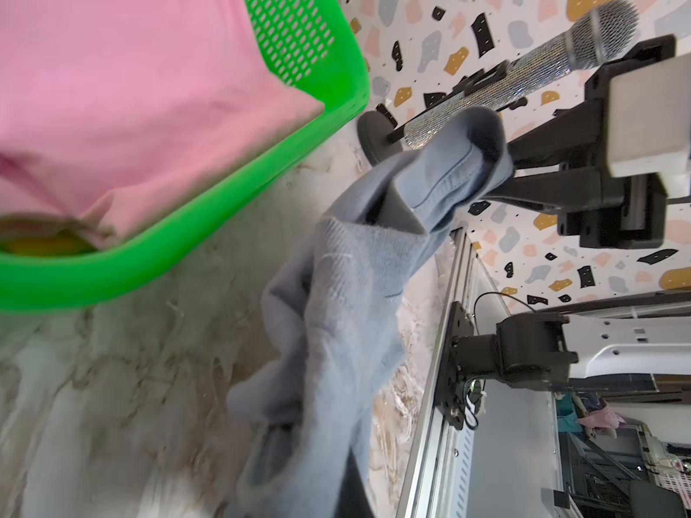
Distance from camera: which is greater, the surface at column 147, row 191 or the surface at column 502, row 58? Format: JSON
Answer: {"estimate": "surface at column 502, row 58"}
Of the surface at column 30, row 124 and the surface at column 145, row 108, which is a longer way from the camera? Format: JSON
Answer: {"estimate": "surface at column 145, row 108"}
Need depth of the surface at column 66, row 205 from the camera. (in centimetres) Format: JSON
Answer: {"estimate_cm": 13.6}
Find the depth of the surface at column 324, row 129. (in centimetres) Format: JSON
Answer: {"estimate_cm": 22.8}
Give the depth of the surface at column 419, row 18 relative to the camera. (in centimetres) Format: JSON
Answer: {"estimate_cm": 51.9}
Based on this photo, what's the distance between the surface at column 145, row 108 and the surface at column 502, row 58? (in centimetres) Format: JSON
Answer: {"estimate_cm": 55.4}
